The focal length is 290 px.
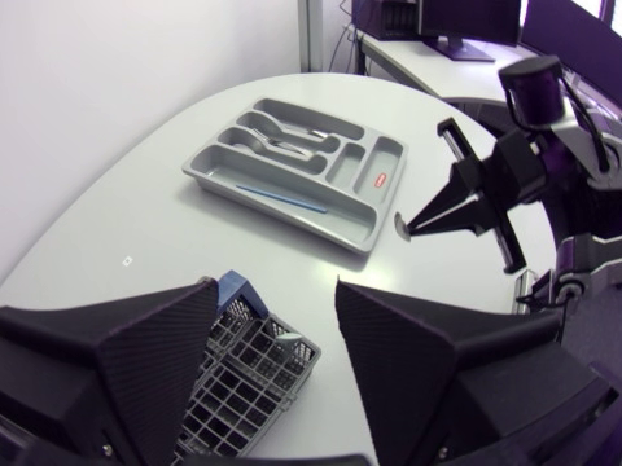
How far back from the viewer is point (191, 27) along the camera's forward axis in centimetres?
60.3

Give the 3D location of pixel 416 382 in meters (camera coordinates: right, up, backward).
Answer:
(0.024, -0.033, -0.056)

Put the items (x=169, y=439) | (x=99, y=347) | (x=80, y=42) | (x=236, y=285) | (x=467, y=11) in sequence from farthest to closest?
(x=467, y=11)
(x=80, y=42)
(x=236, y=285)
(x=169, y=439)
(x=99, y=347)

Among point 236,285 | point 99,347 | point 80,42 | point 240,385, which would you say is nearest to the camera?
point 99,347

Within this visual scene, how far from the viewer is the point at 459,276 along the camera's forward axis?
17.15 inches

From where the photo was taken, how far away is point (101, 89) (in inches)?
18.67

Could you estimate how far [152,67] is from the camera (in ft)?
1.87

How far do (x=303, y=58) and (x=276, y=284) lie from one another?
2.425ft

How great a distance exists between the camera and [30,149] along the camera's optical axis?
369mm

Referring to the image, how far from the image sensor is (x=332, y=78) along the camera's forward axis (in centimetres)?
81.1

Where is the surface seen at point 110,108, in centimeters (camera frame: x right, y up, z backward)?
(-46.0, 28.8, -52.0)

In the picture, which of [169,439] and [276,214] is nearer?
[169,439]

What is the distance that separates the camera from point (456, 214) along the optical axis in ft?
0.80

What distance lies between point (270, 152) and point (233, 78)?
0.49 meters

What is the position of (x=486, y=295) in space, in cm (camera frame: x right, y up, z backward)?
(29.0, -10.6, -41.4)

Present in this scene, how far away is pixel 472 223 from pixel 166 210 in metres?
0.49

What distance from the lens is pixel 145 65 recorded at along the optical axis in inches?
21.54

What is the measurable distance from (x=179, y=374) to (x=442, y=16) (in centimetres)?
128.7

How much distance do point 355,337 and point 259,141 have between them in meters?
0.53

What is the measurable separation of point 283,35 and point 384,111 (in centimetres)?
61.2

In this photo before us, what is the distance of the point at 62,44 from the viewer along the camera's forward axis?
0.33 m

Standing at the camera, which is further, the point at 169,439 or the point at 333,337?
the point at 333,337

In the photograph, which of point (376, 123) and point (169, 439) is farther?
point (376, 123)
